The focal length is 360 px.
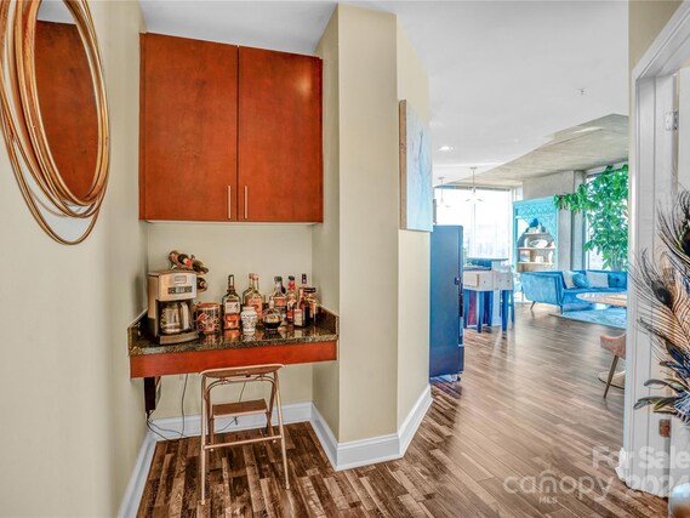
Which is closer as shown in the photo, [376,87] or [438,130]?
[376,87]

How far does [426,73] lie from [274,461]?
3.11 metres

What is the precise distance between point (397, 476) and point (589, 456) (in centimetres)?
125

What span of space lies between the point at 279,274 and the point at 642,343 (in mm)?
2186

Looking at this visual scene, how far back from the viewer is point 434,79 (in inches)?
126

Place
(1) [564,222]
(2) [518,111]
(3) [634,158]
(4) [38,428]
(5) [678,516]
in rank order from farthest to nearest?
(1) [564,222]
(2) [518,111]
(3) [634,158]
(5) [678,516]
(4) [38,428]

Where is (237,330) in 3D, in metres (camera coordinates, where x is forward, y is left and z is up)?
(2.24, 0.68, -0.45)

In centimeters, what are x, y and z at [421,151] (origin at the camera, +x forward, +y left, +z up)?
(266, -55, 78)

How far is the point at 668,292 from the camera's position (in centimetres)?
137

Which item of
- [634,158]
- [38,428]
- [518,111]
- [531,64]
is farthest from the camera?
[518,111]

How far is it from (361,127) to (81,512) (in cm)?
215

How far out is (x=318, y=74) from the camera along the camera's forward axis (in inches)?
94.2

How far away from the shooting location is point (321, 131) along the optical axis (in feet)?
7.88

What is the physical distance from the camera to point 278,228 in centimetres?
266

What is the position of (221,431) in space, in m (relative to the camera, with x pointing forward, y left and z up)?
(2.56, 0.89, -1.23)

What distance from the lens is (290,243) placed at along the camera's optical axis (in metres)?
2.69

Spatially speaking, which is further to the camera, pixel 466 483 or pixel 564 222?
pixel 564 222

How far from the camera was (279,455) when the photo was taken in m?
2.31

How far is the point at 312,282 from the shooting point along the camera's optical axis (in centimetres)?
274

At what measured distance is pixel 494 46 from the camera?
267cm

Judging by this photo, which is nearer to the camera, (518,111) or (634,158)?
(634,158)

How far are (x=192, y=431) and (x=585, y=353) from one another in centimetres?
449

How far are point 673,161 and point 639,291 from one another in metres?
0.85
